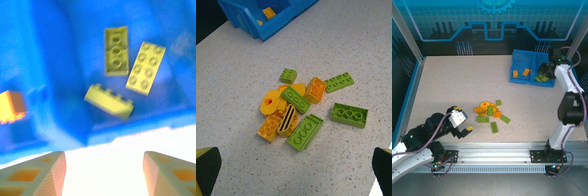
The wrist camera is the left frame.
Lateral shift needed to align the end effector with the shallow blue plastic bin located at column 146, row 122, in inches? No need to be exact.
Right: 2 in.
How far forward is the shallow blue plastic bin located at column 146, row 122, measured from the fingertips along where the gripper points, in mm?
About 82 mm.
